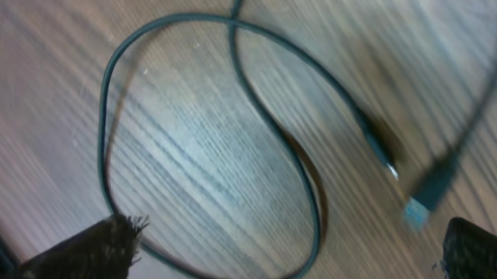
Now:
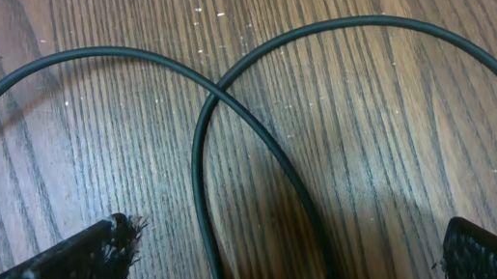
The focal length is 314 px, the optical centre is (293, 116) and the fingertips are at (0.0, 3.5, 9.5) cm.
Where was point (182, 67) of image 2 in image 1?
[200, 15]
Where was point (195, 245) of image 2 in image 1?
[263, 128]
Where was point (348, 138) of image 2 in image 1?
[338, 14]
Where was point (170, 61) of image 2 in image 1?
[190, 15]
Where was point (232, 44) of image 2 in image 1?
out of view
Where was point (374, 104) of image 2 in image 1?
out of view
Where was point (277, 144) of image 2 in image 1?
[287, 40]
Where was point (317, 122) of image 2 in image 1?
[310, 11]
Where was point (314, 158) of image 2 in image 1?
[318, 39]
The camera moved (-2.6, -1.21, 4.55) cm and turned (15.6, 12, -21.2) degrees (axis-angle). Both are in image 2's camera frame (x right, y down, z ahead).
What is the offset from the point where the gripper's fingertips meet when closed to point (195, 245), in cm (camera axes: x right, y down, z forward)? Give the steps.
Match in image 1: (263, 128)
Lens distortion: small
With the camera's turn undone = (263, 128) rotated by (-15.6, -12, 21.2) degrees = (173, 192)
Shift in y = 192 - 245 = -53 px
Pixels from centre = 192 - 116 = 76 px
Depth = (focal length · move down - pixels from centre · move ahead) / shift = (314 · (-1.21) - 76 · 4.55) / (-53) = (-379.94 - 345.8) / (-53) = -725.74 / (-53) = 13.7 cm
Right of the camera = (x - centre x) · depth / focal length = (195 - 293) · 13.7 / 314 = -4.3 cm
Down from the camera = (y - centre y) · depth / focal length = (245 - 116) · 13.7 / 314 = 5.6 cm
Offset = (right, down, depth) - fingertips = (-4.3, 5.6, 13.7) - (0.0, 3.5, 9.5) = (-4.3, 2.1, 4.2) cm
Between the fingers? no
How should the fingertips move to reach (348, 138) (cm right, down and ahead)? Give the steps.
Match in image 1: (338, 14)
Lens distortion: small
With the camera's turn undone = (338, 14) rotated by (-15.6, -12, 21.2) degrees = (289, 112)
Shift in x = 289 - 348 = -59 px
Pixels from centre = 289 - 293 = -4 px
Depth = (focal length · move right - pixels from centre · move ahead) / shift = (314 · (-2.6) - (-4) · 4.55) / (-59) = (-816.4 - (-18.2)) / (-59) = -798.2 / (-59) = 13.5 cm
Right of the camera = (x - centre x) · depth / focal length = (348 - 293) · 13.5 / 314 = 2.4 cm
Down from the camera = (y - centre y) · depth / focal length = (138 - 116) · 13.5 / 314 = 0.9 cm
Offset = (right, down, depth) - fingertips = (2.4, 0.9, 13.5) - (0.0, 3.5, 9.5) = (2.4, -2.6, 4.0) cm
Between the fingers? no
